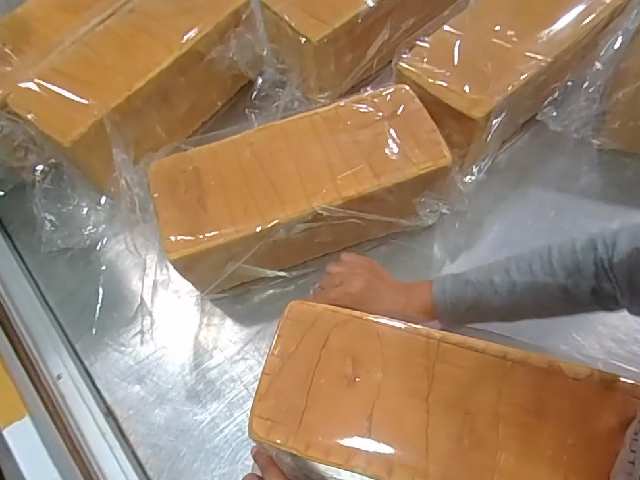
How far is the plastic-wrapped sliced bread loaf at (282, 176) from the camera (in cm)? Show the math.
Edge pixels: (160, 237), (446, 144)
True span ≈ 38.2 cm
Span in the image = √((446 - 160)² + (237 - 144)²) = 301 px
Focal length ≈ 430 px
Depth = focal length × true span / span in the image = 430 × 38.2 / 301 = 54.6 cm
